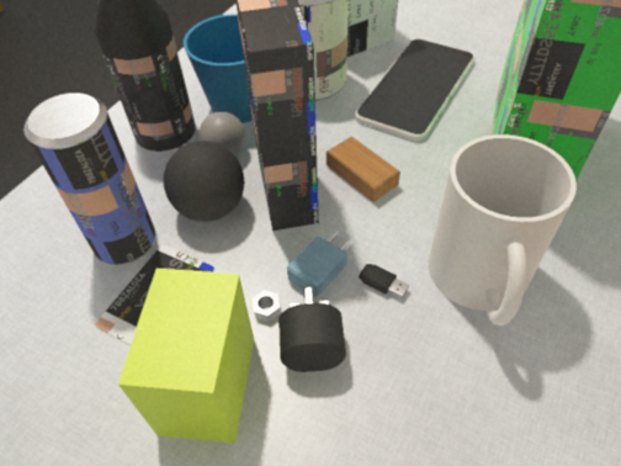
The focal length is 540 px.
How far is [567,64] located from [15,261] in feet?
1.454

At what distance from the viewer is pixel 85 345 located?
1.296ft

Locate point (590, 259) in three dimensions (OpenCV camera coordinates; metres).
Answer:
(0.222, 0.021, 0.430)

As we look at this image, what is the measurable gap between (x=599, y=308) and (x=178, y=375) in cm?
30.7

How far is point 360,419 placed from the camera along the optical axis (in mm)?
355

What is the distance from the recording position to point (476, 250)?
356mm

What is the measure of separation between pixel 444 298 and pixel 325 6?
27.7cm

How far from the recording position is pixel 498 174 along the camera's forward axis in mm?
396

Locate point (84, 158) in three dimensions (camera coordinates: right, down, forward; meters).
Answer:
(-0.146, -0.048, 0.349)

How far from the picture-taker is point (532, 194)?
390mm

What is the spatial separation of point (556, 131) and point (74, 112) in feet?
1.107

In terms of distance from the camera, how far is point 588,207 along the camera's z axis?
0.463 m

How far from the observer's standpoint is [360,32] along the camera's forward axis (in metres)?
0.596

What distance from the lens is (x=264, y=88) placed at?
1.134 feet

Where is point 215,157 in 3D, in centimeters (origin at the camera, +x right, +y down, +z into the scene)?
(-7.5, -5.9, 42.4)

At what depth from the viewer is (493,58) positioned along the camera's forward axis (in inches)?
23.71
